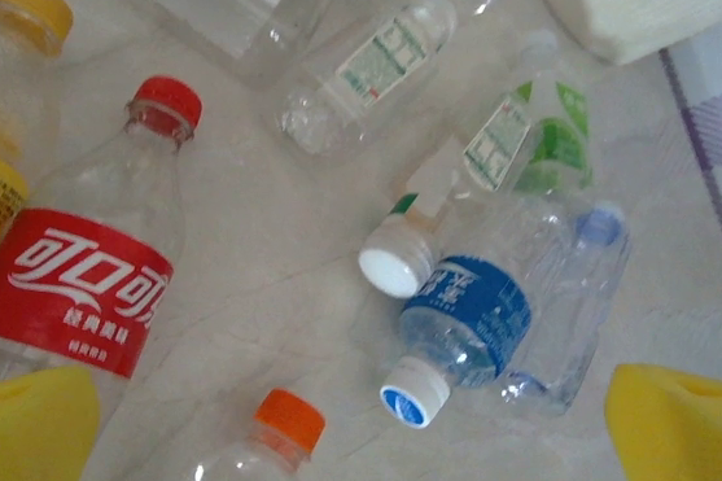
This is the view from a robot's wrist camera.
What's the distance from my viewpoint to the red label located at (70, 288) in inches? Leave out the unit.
6.6

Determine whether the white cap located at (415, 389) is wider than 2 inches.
No.

